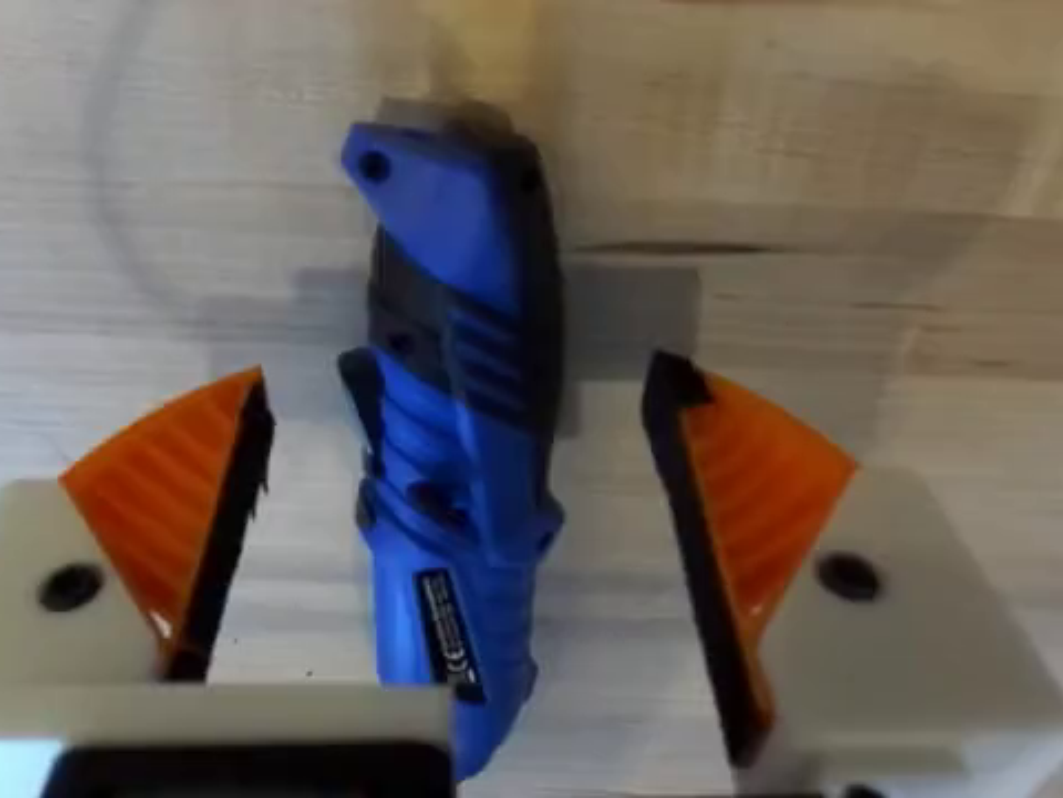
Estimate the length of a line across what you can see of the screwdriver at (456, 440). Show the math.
Actual size ≈ 4.6 cm
Opposite edges: (366, 440), (552, 440)
Size in pixels = 552 - 366 = 186 px
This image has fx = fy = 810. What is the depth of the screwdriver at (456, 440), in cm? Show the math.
Distance = focal length × actual size / size in pixels = 810 × 4.6 / 186 = 20.0 cm
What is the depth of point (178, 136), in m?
0.199
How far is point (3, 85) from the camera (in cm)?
19.4
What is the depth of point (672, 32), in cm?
18.5
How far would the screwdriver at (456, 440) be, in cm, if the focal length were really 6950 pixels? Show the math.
Distance = focal length × actual size / size in pixels = 6950 × 4.6 / 186 = 171.9 cm
